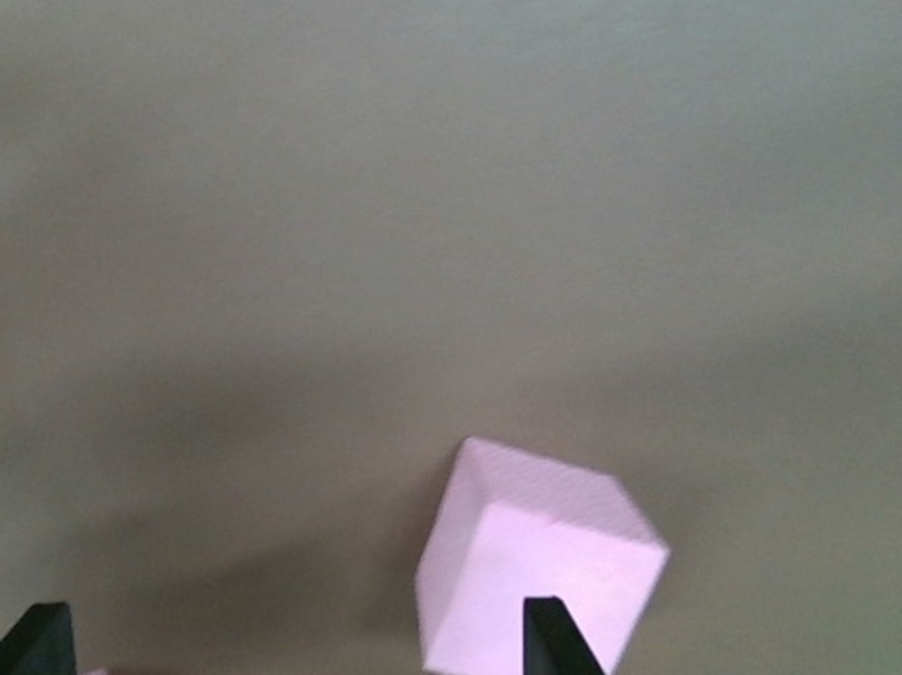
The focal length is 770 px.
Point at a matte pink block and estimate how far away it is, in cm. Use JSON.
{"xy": [529, 525], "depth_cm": 24.1}
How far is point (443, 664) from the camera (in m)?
0.253
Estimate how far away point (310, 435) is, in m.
0.293
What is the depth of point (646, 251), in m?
0.273
